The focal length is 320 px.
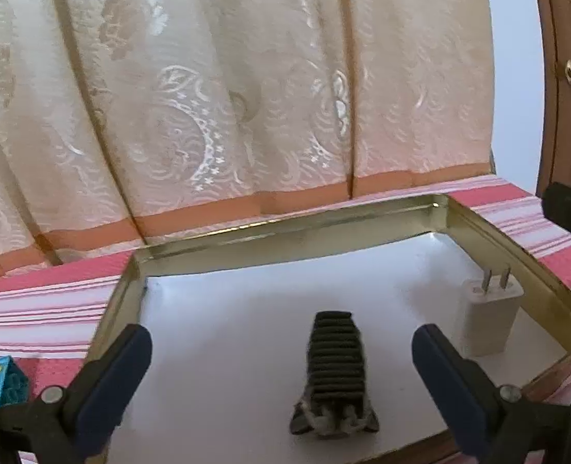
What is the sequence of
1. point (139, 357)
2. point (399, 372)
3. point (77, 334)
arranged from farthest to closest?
point (77, 334), point (399, 372), point (139, 357)

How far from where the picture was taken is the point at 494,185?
1.310 feet

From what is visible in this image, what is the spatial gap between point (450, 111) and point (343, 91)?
0.16m

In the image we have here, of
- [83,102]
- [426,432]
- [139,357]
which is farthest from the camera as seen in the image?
[83,102]

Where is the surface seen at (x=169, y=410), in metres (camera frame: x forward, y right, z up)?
(0.163, -0.071, -0.110)

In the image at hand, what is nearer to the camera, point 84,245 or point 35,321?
point 35,321

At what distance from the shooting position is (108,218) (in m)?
0.34

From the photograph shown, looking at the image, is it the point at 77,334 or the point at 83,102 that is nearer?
the point at 77,334

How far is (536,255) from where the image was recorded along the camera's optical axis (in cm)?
24.7

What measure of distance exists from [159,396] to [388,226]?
23.7 centimetres

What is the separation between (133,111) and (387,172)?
0.32 metres

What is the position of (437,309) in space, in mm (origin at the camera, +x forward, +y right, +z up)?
(208, 112, -56)

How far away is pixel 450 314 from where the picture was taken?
0.657ft

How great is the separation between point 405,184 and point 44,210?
1.633ft

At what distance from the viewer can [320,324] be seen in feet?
0.54

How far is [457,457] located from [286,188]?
0.33 meters

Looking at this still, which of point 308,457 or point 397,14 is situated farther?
point 397,14

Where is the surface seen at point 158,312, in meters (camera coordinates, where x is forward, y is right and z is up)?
(0.243, -0.106, -0.067)

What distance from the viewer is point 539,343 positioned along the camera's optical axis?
0.15 meters

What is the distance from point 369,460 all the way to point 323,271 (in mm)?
188

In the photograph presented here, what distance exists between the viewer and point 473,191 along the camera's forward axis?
0.39 m

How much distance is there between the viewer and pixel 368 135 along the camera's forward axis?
1.172ft

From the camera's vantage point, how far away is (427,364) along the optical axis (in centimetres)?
8.9
